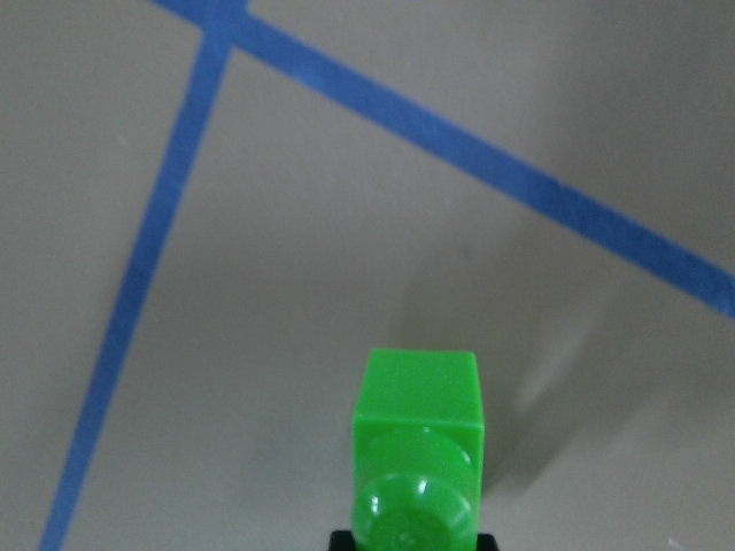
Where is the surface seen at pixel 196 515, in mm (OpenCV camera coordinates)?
(-67, 95, 208)

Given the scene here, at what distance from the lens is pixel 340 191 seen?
0.535 feet

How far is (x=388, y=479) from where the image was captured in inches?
4.35

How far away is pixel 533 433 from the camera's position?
0.171 metres

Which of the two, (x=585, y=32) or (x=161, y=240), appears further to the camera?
(x=161, y=240)

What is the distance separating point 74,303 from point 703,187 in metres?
0.207

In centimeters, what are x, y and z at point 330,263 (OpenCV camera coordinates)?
(-1.2, -0.3, 17.0)

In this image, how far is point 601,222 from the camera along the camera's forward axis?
0.494 feet

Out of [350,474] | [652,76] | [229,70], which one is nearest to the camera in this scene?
[652,76]

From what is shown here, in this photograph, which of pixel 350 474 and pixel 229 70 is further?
pixel 350 474

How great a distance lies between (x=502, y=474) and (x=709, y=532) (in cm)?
6.6

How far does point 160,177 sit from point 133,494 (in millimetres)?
128

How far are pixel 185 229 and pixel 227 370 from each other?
51 millimetres

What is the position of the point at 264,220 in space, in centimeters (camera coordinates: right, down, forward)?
(-3.3, -1.7, 17.0)

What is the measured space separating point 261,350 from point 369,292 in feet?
0.146

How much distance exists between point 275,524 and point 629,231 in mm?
161

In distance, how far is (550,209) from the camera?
0.500 ft

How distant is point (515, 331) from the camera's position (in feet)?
0.537

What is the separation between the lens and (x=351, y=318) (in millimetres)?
173

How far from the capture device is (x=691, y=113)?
0.139 m

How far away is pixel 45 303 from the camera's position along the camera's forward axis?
0.196m

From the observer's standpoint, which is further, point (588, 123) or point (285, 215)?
point (285, 215)

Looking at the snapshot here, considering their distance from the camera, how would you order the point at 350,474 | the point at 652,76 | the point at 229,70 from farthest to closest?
the point at 350,474 → the point at 229,70 → the point at 652,76
